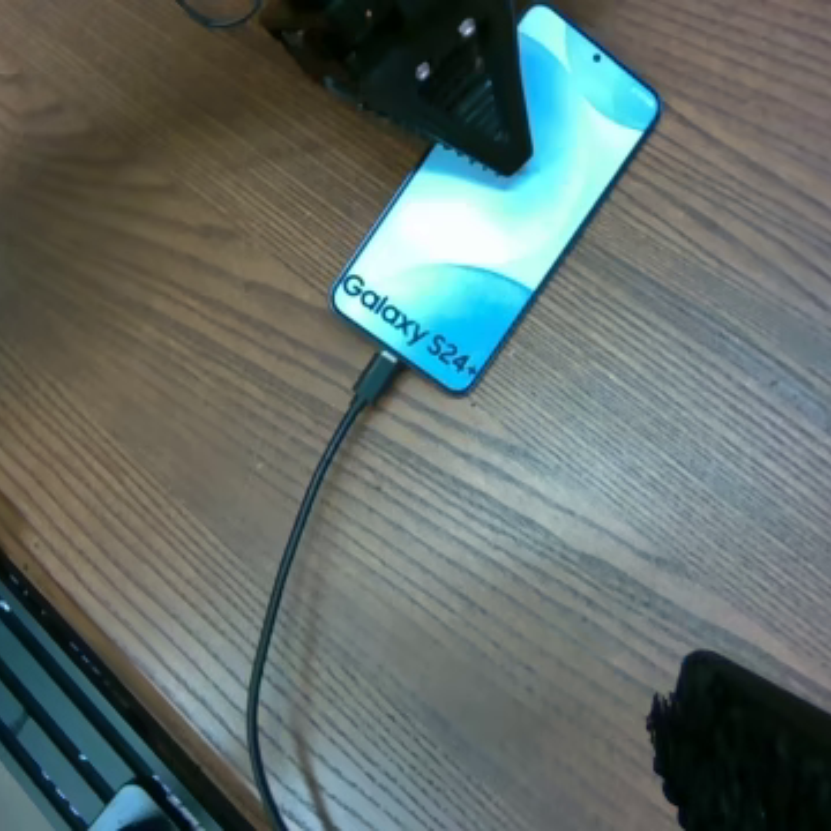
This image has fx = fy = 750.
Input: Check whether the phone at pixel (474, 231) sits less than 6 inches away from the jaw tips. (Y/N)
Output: N
